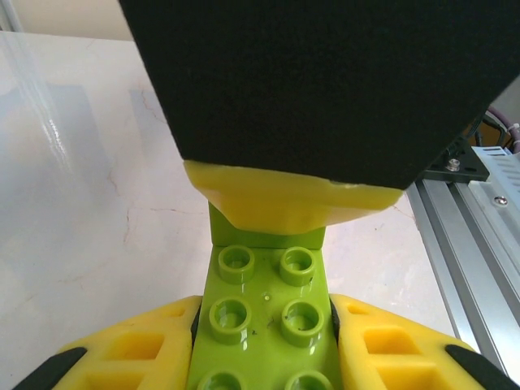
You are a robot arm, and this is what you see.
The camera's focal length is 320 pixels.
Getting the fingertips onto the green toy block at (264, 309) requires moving 0.1 cm left, 1.4 cm up and 1.2 cm back.
